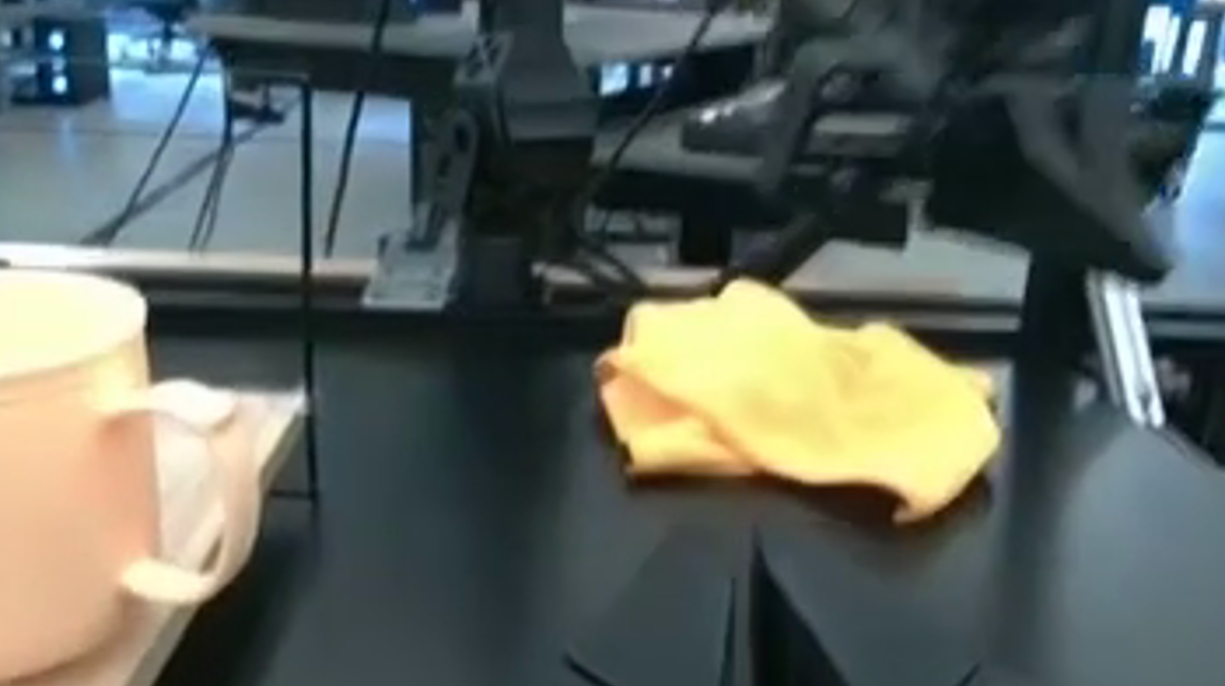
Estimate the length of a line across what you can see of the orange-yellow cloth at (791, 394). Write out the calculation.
Real size ≈ 19.8 cm
Edges: (600, 362), (1000, 430)
Size in the image = √((1000 - 600)² + (430 - 362)²) = 406 px
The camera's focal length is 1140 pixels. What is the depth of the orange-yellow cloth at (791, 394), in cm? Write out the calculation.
Distance from the camera = focal length × real size / size in the image = 1140 × 19.8 / 406 = 55.6 cm
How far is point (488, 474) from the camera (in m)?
0.506
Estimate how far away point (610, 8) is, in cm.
126.6
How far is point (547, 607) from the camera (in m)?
0.412
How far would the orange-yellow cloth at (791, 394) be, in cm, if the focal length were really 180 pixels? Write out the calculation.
Distance from the camera = focal length × real size / size in the image = 180 × 19.8 / 406 = 8.8 cm
